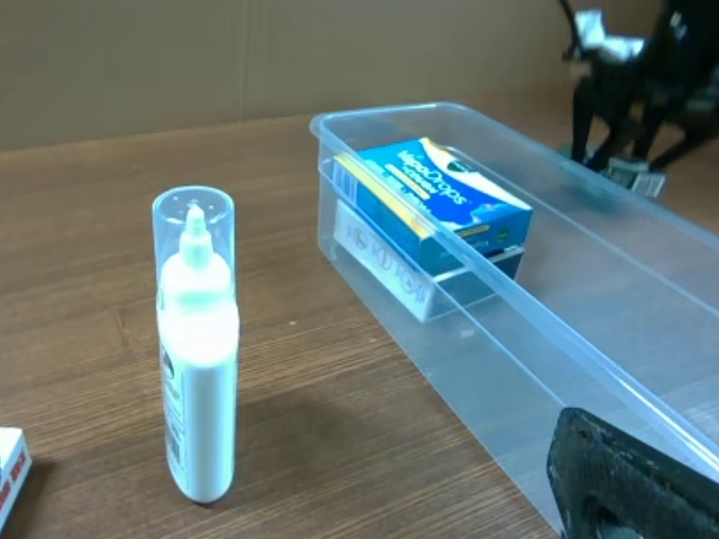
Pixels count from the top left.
Prompt: In a horizontally flipped, selfie-style version of this photo, is the container at (648, 328) on the right or left?
Response: left

Prompt: To hold on to the part of the container at (648, 328) with a single half-width crop, which side should I cut away, left or right?
Response: left

Prompt: Suppose the small white bottle at (194, 211) and a cup placed at the exact middle of the image trade positions. Which way does the small white bottle at (194, 211) travel, left or right?
Response: right

Prompt: Dragging the small white bottle at (194, 211) to the right in the image: away from the centre or toward the centre?
Response: toward the centre

